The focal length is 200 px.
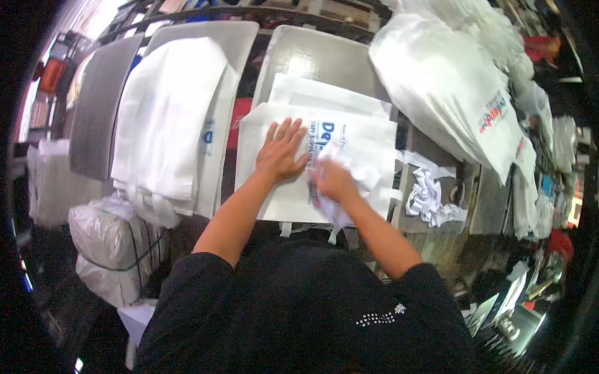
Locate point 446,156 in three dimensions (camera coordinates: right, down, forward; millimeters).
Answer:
(499, -103, 531)

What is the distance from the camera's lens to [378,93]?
0.498m

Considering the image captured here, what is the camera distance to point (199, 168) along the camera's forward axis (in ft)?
1.532

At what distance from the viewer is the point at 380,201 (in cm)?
51.0

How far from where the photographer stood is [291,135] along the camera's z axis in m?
0.465

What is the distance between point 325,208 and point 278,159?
0.560 feet

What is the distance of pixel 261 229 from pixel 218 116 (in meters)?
0.329

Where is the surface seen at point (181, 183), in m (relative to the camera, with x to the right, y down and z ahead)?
(-0.276, -0.006, 0.403)

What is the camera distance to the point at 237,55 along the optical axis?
1.361ft

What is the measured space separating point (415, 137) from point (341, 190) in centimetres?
32.8

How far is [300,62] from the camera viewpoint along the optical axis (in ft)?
1.465

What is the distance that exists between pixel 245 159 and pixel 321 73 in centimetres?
29.7

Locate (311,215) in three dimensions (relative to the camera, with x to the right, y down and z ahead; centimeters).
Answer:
(3.0, 7.3, 50.9)

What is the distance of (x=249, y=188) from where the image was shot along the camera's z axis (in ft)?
1.256

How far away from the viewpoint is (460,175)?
55.4 centimetres

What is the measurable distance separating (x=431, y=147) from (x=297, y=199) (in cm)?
45.8

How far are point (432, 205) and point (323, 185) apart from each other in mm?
398

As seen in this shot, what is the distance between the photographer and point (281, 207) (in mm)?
492
